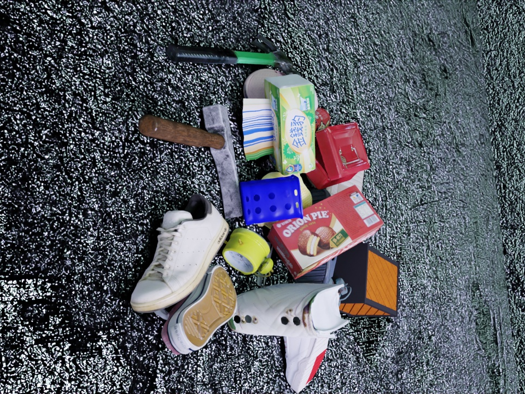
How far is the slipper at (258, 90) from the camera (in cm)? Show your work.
Edge pixels: (243, 88), (317, 99)
Real span across the view ≈ 17.2 cm
Apparent span = √((317 − 243)² + (99 − 88)²) = 75 px
Focal length ≈ 500 px
Depth = focal length × real span ÷ apparent span = 500 × 17.2 ÷ 75 = 114.7 cm
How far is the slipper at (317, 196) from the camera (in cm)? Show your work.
Edge pixels: (327, 190), (311, 283)
Real span across the view ≈ 21.9 cm
Apparent span = √((327 − 311)² + (283 − 190)²) = 94 px
Depth = focal length × real span ÷ apparent span = 500 × 21.9 ÷ 94 = 116.5 cm
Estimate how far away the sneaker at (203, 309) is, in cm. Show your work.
Edge pixels: (231, 280), (167, 348)
Real span across the view ≈ 15.6 cm
Apparent span = √((231 − 167)² + (348 − 280)²) = 93 px
Depth = focal length × real span ÷ apparent span = 500 × 15.6 ÷ 93 = 83.9 cm
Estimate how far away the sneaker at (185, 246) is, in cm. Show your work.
Edge pixels: (205, 198), (137, 312)
Real span across the view ≈ 21.8 cm
Apparent span = √((205 − 137)² + (312 − 198)²) = 133 px
Depth = focal length × real span ÷ apparent span = 500 × 21.8 ÷ 133 = 82.0 cm
